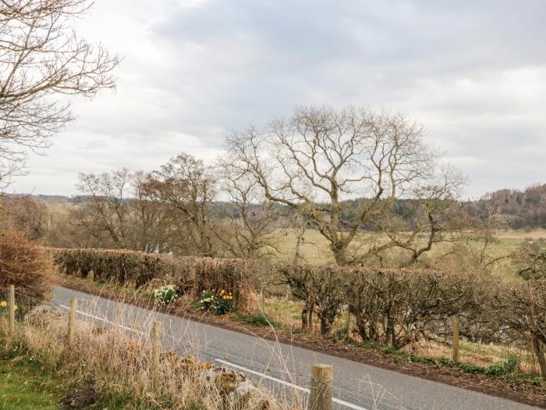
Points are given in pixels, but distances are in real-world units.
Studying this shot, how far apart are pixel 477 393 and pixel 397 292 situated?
3.23 meters

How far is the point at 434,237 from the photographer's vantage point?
92.6ft

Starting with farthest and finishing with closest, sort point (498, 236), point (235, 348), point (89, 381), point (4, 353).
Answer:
1. point (498, 236)
2. point (235, 348)
3. point (4, 353)
4. point (89, 381)

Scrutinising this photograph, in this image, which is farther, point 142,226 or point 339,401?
point 142,226

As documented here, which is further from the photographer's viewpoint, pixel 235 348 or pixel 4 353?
pixel 235 348

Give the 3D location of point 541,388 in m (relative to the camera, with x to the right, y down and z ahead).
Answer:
(4.81, 3.28, 8.39)

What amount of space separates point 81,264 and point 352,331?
64.7ft

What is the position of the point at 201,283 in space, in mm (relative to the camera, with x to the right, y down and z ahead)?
(-2621, 2865, 17219)

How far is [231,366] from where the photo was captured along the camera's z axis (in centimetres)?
910

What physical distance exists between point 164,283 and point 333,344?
9.39 meters

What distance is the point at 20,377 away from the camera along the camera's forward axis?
25.8ft

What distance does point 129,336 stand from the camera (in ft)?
24.7

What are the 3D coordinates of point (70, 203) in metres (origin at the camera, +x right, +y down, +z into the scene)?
(-19.89, -0.15, 46.06)

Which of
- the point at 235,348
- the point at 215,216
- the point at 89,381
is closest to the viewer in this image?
the point at 89,381

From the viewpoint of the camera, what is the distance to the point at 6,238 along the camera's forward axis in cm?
1259

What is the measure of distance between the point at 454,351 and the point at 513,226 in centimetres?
2301

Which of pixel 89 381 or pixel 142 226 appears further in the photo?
pixel 142 226

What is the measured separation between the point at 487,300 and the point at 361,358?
3.05 meters

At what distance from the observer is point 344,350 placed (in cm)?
1148

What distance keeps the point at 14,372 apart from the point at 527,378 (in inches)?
368

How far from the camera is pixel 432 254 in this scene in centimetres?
2831

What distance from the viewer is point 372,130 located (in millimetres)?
29812

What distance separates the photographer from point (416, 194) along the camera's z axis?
28359 mm
